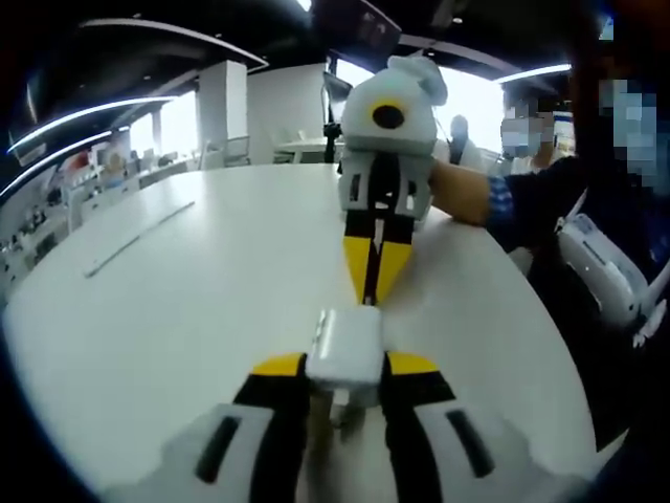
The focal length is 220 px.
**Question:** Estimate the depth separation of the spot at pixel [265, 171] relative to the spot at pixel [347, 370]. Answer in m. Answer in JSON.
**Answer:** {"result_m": 0.629}

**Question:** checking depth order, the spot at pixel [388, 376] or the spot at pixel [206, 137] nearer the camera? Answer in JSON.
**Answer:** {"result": "spot at pixel [388, 376]"}

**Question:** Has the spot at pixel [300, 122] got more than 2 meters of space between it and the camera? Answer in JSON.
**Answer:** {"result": true}

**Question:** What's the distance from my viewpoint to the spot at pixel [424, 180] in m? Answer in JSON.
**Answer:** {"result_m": 0.166}

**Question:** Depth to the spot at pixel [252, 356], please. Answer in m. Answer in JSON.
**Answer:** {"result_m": 0.124}

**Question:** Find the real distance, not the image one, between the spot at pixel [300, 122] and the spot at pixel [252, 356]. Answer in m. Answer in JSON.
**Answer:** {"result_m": 5.244}

